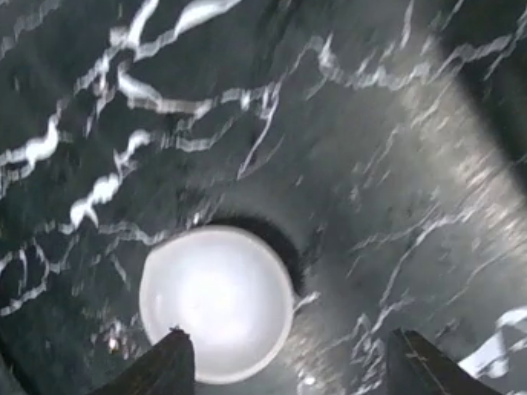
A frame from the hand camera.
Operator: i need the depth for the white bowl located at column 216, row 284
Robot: 281 mm.
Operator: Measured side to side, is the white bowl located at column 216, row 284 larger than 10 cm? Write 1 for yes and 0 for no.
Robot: 0
